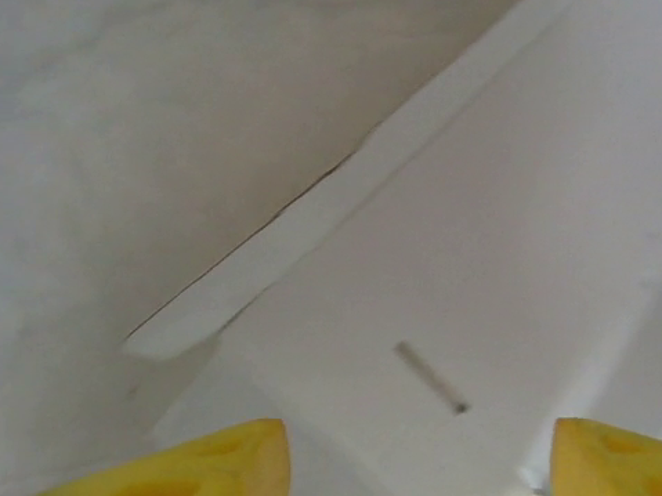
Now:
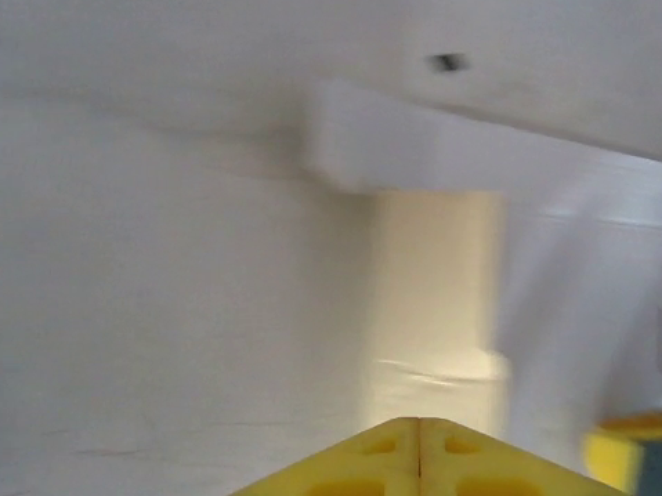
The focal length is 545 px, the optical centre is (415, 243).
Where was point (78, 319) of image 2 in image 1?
[277, 173]
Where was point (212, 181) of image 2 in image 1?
[364, 42]
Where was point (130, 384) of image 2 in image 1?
[325, 225]
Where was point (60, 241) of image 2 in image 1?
[253, 110]
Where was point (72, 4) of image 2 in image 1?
out of view
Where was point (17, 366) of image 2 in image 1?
[241, 213]
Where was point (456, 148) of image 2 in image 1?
out of view
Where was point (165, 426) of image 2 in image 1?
[358, 260]
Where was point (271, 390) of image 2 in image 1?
[445, 228]
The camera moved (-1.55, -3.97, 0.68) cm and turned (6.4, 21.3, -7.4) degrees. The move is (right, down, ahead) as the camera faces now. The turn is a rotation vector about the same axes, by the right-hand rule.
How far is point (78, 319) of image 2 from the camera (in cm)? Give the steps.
In image 1: (277, 173)
Lens distortion: small
Corrected for the turn = (277, 173) rotated by (-6.4, -21.3, 7.4) degrees = (39, 193)
Shift in y = 193 - 319 = -126 px
Pixels from centre = 193 - 243 = -50 px
Depth = (focal length × move down - pixels from centre × move ahead) / shift = (545 × (-3.97) - (-50) × 0.68) / (-126) = (-2163.65 - (-34)) / (-126) = -2129.65 / (-126) = 16.9 cm
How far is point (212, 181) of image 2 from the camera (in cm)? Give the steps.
In image 1: (364, 42)
Lens distortion: small
Corrected for the turn = (364, 42) rotated by (-6.4, -21.3, 7.4) degrees = (174, 74)
Shift in y = 74 - 181 = -107 px
Pixels from centre = 74 - 243 = -169 px
Depth = (focal length × move down - pixels from centre × move ahead) / shift = (545 × (-3.97) - (-169) × 0.68) / (-107) = (-2163.65 - (-114.92)) / (-107) = -2048.73 / (-107) = 19.1 cm
